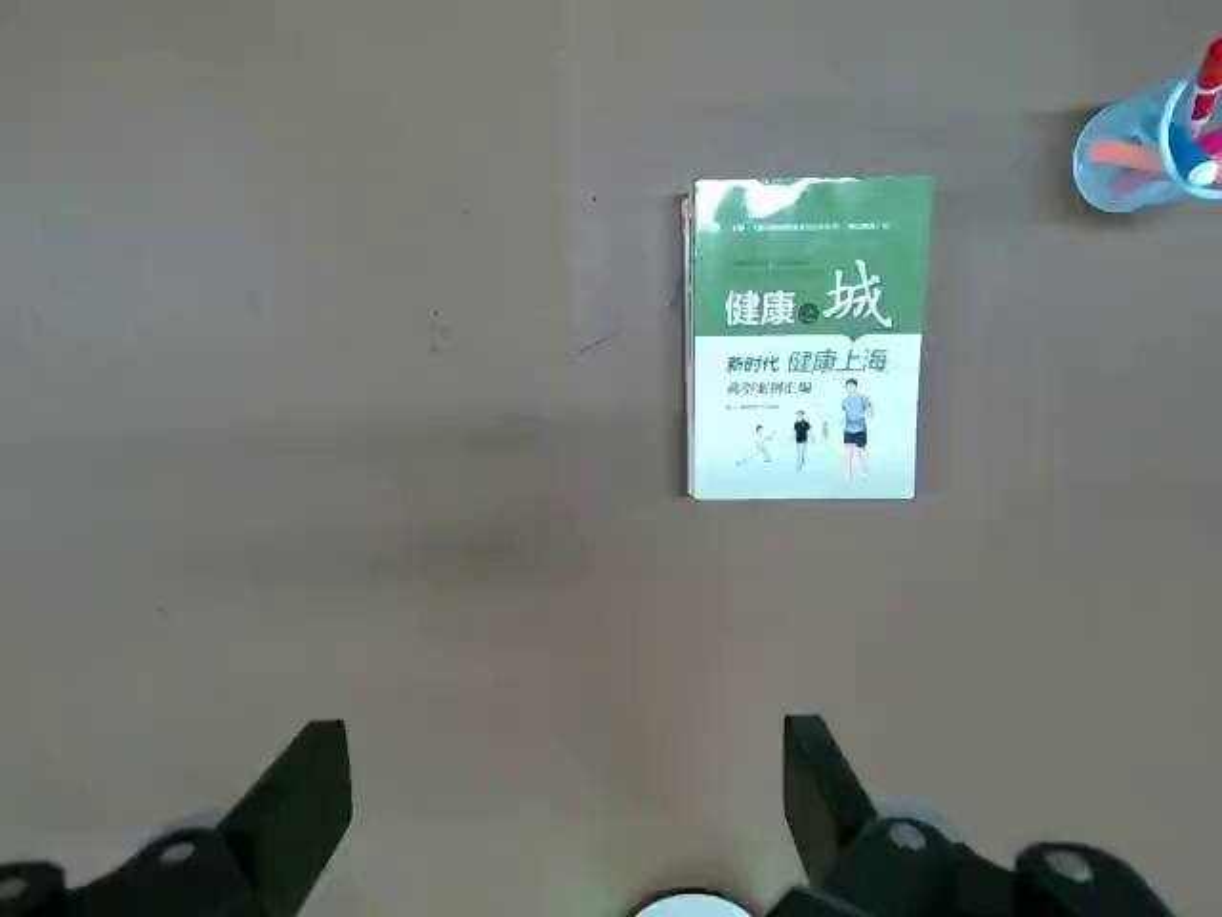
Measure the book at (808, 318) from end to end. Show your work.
True size ≈ 23.9 cm
Edges: (807, 177), (811, 496)
Apparent size = √((811 − 807)² + (496 − 177)²) = 319 px
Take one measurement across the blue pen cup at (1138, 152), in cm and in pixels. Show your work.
True size ≈ 8.1 cm
Edges: (1123, 101), (1154, 205)
Apparent size = √((1154 − 1123)² + (205 − 101)²) = 109 px
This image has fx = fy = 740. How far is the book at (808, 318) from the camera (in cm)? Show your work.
Depth = focal length × true size ÷ apparent size = 740 × 23.9 ÷ 319 = 55.4 cm
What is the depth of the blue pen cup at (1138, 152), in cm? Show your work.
Depth = focal length × true size ÷ apparent size = 740 × 8.1 ÷ 109 = 55.0 cm
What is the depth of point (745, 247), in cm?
54.6
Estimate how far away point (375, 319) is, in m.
0.60
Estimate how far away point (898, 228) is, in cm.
54.1
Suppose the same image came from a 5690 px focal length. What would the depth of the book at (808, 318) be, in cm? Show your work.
Depth = focal length × true size ÷ apparent size = 5690 × 23.9 ÷ 319 = 426.3 cm
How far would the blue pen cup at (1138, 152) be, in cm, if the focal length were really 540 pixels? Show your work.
Depth = focal length × true size ÷ apparent size = 540 × 8.1 ÷ 109 = 40.1 cm
